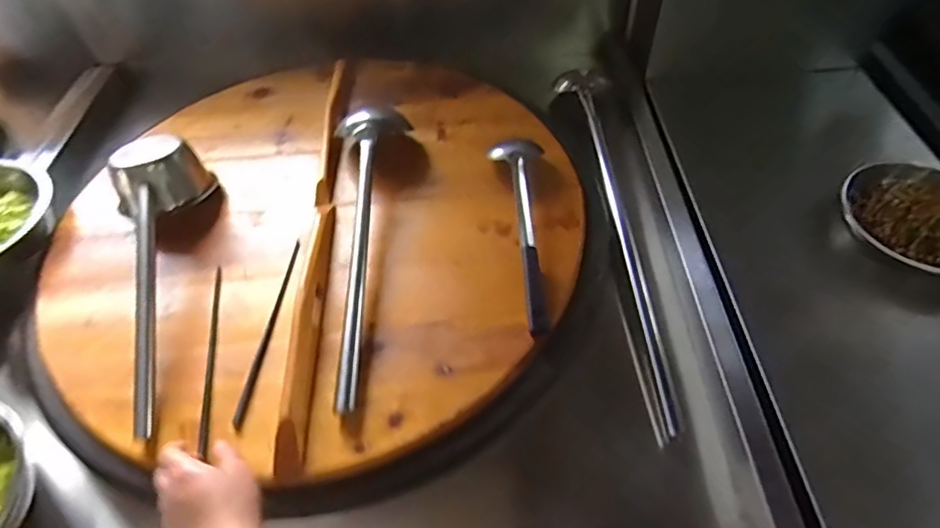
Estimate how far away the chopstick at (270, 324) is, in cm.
67.9
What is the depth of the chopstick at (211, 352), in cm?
66.5
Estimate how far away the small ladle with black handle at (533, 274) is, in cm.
72.9
